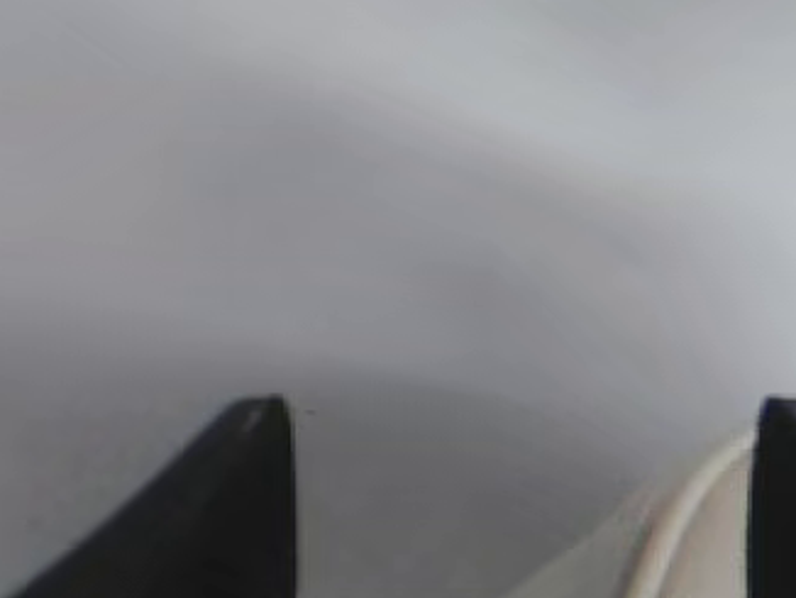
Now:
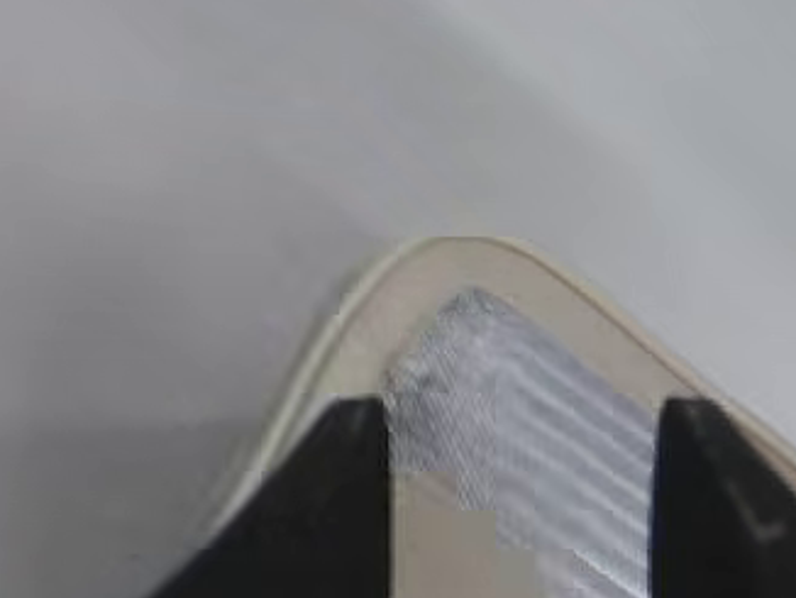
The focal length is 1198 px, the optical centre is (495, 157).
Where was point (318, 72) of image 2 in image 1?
[179, 122]
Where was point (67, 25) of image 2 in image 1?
out of view
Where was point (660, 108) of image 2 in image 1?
[581, 21]
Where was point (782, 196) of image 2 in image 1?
[747, 69]
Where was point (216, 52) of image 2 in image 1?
[43, 144]
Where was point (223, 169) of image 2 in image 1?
[111, 282]
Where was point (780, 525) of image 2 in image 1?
on the gripper
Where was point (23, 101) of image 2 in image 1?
out of view
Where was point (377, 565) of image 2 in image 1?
on the gripper
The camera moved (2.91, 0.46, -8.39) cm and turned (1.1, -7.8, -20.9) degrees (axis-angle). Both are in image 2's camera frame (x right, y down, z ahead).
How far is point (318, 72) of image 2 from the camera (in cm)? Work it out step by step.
In image 1: (179, 122)
Lens distortion: small
Without the rotation = (179, 122) rotated by (-1.1, 7.8, 20.9) degrees = (373, 67)
Parallax in x = 373 - 318 = 55 px
Pixels from centre = 373 - 495 = -122 px
Depth = (focal length × move right - pixels from centre × move ahead) / parallax = (1198 × 2.91 - (-122) × (-8.39)) / 55 = (3486.18 - 1023.58) / 55 = 2462.6 / 55 = 44.8 cm
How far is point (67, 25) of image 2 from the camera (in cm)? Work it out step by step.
In image 1: out of view, so can't triangulate
Estimated depth ≈ 41.8 cm
